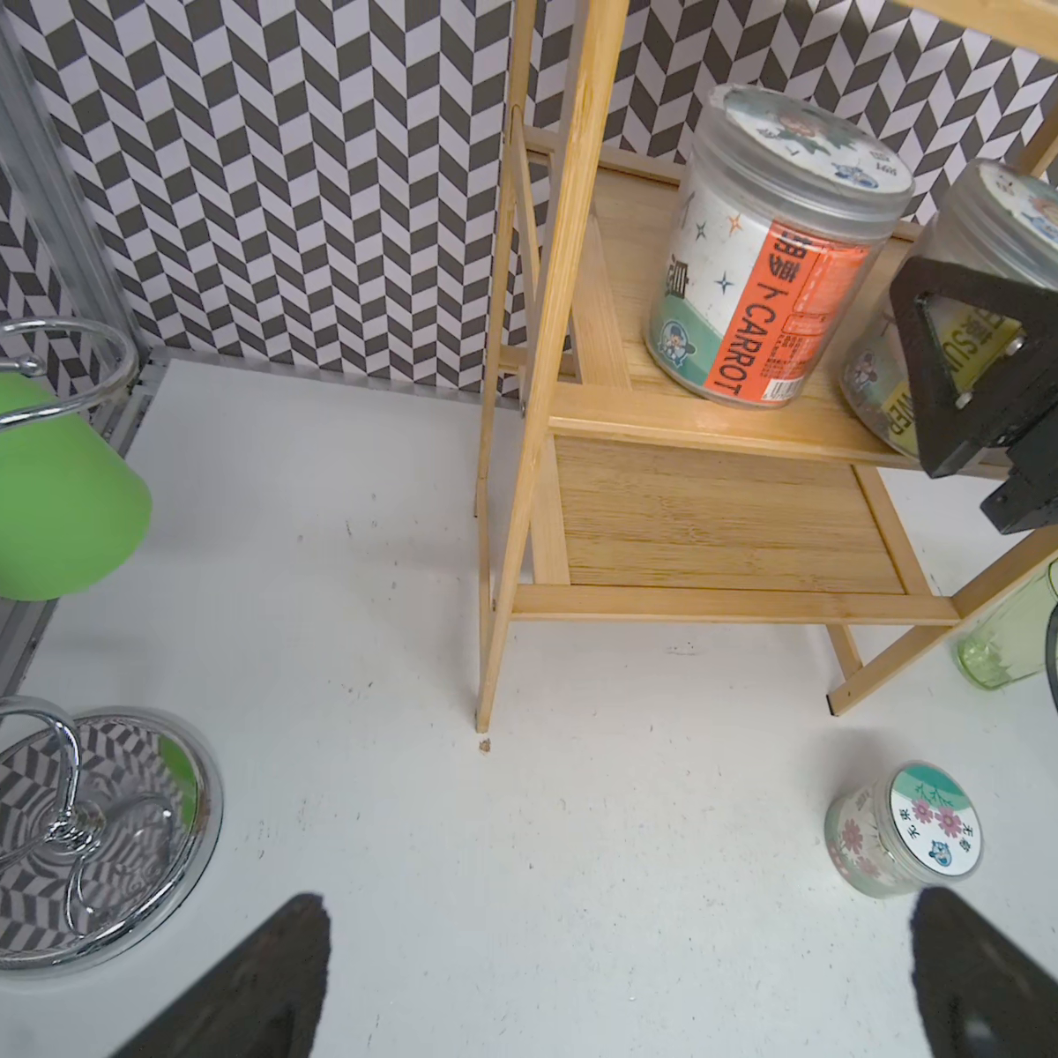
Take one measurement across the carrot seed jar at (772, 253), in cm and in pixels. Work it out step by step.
Real size ≈ 7.2 cm
Edge pixels: (678, 225), (863, 281)
Size in pixels = √((863 − 678)² + (281 − 225)²) = 193 px
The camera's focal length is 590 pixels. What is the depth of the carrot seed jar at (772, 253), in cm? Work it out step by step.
Depth = focal length × real size / size in pixels = 590 × 7.2 / 193 = 22.0 cm
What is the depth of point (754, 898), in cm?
45.7
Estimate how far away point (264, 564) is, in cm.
49.8
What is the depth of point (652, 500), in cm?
41.3
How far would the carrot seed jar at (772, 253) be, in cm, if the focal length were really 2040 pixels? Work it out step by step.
Depth = focal length × real size / size in pixels = 2040 × 7.2 / 193 = 76.1 cm
